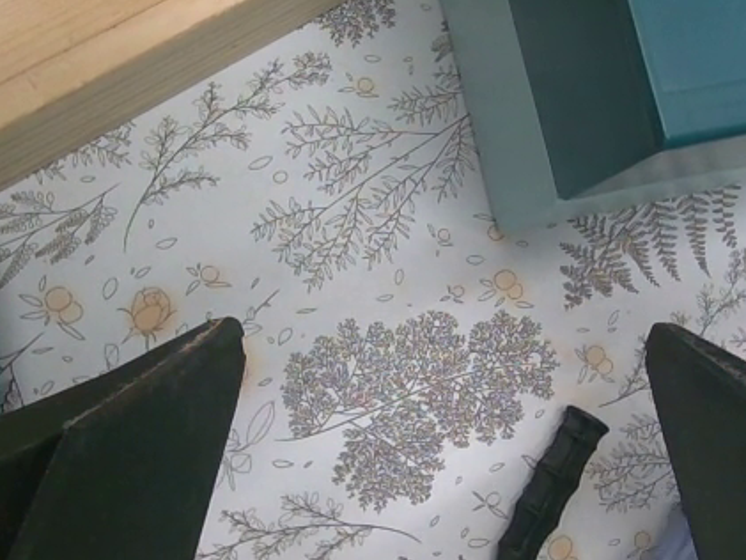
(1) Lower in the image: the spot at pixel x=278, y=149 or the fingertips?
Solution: the fingertips
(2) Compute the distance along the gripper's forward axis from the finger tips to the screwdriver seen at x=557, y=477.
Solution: 4.6 centimetres
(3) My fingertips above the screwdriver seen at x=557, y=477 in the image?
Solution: yes
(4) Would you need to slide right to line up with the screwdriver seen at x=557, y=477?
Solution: yes
